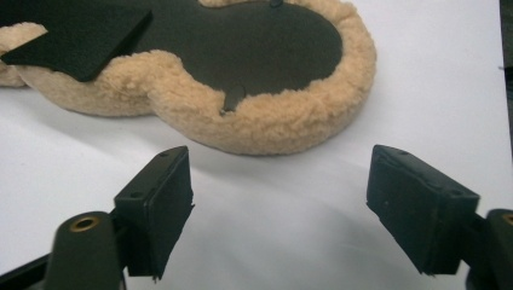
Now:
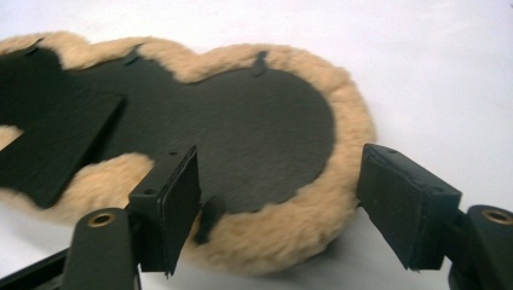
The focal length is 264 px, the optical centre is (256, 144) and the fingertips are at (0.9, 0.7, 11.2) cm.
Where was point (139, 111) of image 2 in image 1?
[165, 25]
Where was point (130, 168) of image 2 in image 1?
[161, 58]
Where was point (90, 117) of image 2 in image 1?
[118, 23]
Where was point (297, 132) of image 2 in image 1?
[307, 49]
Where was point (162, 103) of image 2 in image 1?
[187, 19]
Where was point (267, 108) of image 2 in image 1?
[282, 31]
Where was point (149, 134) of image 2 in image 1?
[175, 39]
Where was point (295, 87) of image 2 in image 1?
[308, 17]
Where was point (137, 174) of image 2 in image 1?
[168, 63]
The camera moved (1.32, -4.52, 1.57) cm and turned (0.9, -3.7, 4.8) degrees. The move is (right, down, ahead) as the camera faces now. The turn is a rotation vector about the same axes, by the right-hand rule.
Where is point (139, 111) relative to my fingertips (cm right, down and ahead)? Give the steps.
In image 1: (165, 25)
Lens distortion: small
Corrected for the turn = (165, 25) rotated by (-0.9, 3.7, -4.8) degrees = (175, 39)
Parallax in y = 39 − 111 = -72 px
Pixels from centre = 39 − 144 = -105 px
Depth = (focal length × move down − pixels from centre × move ahead) ÷ parallax = (264 × (-4.52) − (-105) × 1.57) ÷ (-72) = (-1193.28 − (-164.85)) ÷ (-72) = -1028.43 ÷ (-72) = 14.3 cm
Right of the camera = (x − centre x) × depth ÷ focal length = (139 − 256) × 14.3 ÷ 264 = -6.3 cm
Down from the camera = (y − centre y) × depth ÷ focal length = (111 − 144) × 14.3 ÷ 264 = -1.8 cm
From the fingertips = (right, down, depth) − fingertips = (-6.3, -1.8, 14.3) − (0.9, 0.7, 11.2) = (-7.2, -2.5, 3.1) cm
If I closed now, would that point be between the fingertips? no
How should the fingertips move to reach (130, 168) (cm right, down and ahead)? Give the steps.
In image 1: (161, 58)
Lens distortion: small
Corrected for the turn = (161, 58) rotated by (-0.9, 3.7, -4.8) degrees = (174, 72)
Parallax in y = 72 − 168 = -96 px
Pixels from centre = 72 − 144 = -72 px
Depth = (focal length × move down − pixels from centre × move ahead) ÷ parallax = (264 × (-4.52) − (-72) × 1.57) ÷ (-96) = (-1193.28 − (-113.04)) ÷ (-96) = -1080.24 ÷ (-96) = 11.3 cm
Right of the camera = (x − centre x) × depth ÷ focal length = (130 − 256) × 11.3 ÷ 264 = -5.4 cm
Down from the camera = (y − centre y) × depth ÷ focal length = (168 − 144) × 11.3 ÷ 264 = 1.0 cm
From the fingertips = (right, down, depth) − fingertips = (-5.4, 1.0, 11.3) − (0.9, 0.7, 11.2) = (-6.3, 0.3, 0.1) cm
If I closed now, would that point be between the fingertips? no
